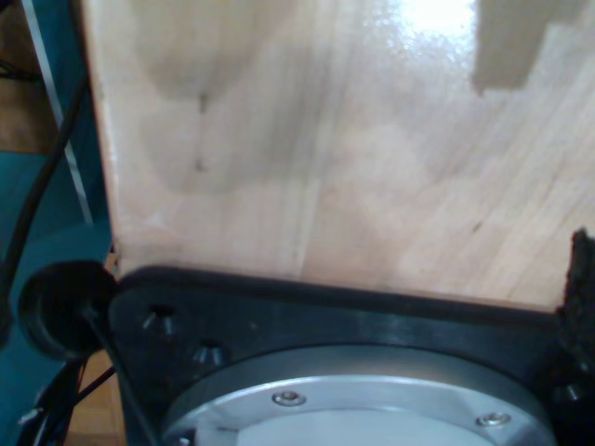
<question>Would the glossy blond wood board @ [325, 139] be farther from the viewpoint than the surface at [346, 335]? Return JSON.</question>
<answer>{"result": false}</answer>
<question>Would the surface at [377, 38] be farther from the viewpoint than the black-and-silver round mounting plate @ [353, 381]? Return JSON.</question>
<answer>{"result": false}</answer>
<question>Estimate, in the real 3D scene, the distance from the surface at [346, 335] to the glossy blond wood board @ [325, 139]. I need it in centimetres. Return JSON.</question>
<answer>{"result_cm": 5.3}</answer>
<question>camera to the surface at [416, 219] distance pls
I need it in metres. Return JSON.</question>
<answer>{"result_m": 0.114}</answer>
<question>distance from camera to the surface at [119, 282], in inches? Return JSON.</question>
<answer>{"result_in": 5.0}</answer>
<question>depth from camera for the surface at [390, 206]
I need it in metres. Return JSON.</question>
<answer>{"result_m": 0.112}</answer>
